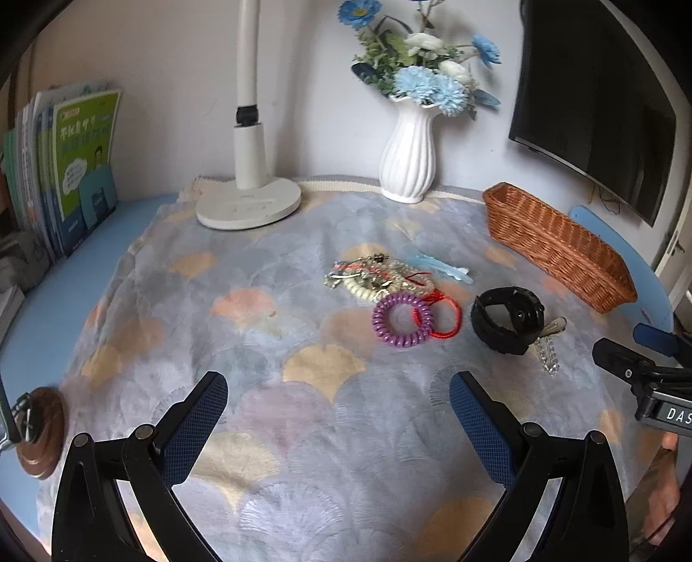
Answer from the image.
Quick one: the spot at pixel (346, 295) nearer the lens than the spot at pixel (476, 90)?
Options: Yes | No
Yes
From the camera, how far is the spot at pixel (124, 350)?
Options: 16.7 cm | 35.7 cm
16.7 cm
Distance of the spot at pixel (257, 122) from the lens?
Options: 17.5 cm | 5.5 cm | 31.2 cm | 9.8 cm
31.2 cm
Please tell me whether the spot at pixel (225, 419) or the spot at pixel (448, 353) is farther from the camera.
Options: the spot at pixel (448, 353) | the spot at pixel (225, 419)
the spot at pixel (448, 353)
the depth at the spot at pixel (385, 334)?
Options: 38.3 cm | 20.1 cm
20.1 cm
